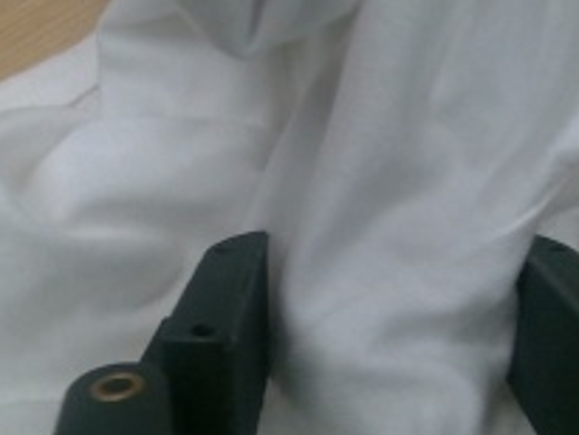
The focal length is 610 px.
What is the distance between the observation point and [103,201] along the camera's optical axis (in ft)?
0.38

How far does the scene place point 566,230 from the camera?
0.318 feet

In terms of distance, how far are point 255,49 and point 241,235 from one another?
4.1 cm

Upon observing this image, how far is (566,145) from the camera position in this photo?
89mm

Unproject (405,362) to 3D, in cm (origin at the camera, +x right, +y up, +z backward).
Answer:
(1.6, -2.0, -8.4)

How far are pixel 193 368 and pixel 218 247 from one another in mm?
28

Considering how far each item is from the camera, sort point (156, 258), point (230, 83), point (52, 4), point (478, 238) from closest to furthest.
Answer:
point (478, 238) → point (156, 258) → point (230, 83) → point (52, 4)

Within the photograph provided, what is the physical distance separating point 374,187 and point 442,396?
0.102ft

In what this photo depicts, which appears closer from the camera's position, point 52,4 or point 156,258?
point 156,258

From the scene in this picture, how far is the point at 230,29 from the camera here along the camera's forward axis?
118 millimetres

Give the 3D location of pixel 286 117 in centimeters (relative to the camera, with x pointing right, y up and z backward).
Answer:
(0.0, 2.0, -12.3)

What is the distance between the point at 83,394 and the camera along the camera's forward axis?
66 millimetres

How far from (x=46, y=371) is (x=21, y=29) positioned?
0.11m

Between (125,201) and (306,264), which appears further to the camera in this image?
(125,201)

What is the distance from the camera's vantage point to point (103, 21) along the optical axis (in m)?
0.15

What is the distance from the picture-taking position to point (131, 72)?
140 mm

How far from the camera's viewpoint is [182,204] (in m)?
0.11
